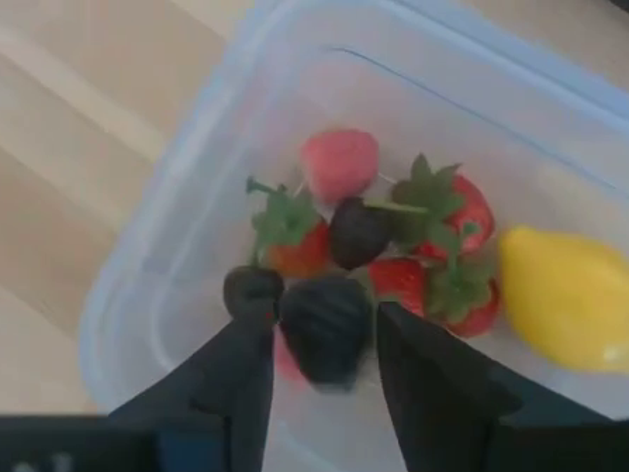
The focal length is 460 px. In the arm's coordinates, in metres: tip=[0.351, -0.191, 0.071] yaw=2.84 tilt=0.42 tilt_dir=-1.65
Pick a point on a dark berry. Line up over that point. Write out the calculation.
Dark berry: pixel (328, 328)
Going straight down, the gripper lands at: (331, 326)
Gap right in the picture: about -0.001 m
Gap up in the picture: about 0.000 m
Picture right, in the arm's axes = (cos(yaw), sin(yaw)) = (cos(2.84), sin(2.84)) = (-0.955, 0.297)
Picture up, in the arm's axes = (-sin(yaw), cos(yaw)) = (-0.297, -0.955)
Move = gap right * picture right + gap up * picture up = -0.001 * (-0.955, 0.297) + 0.000 * (-0.297, -0.955) = (0.001, 0.000) m
New position = tip + move = (0.351, -0.191) + (0.001, 0.000) = (0.352, -0.191) m
Distance to move = sqrt(0.001^2 + 0.000^2) = 0.001 m
Lined up to begin with (within 0.02 m)? 0.001 < 0.02, so yes
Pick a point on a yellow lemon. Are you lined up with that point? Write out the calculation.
Yellow lemon: pixel (577, 302)
Going straight down, the gripper lands at: (331, 326)
Gap right in the picture: about 0.078 m
Gap up in the picture: about 0.003 m
Picture right, in the arm's axes = (cos(yaw), sin(yaw)) = (cos(2.84), sin(2.84)) = (-0.955, 0.297)
Picture up, in the arm's axes = (-sin(yaw), cos(yaw)) = (-0.297, -0.955)
Move = gap right * picture right + gap up * picture up = 0.078 * (-0.955, 0.297) + 0.003 * (-0.297, -0.955) = (-0.075, 0.020) m
New position = tip + move = (0.351, -0.191) + (-0.075, 0.020) = (0.276, -0.171) m
Distance to move = sqrt((-0.075)^2 + 0.020^2) = 0.078 m
Lined up (within 0.02 m)? 0.078 >= 0.02, so no
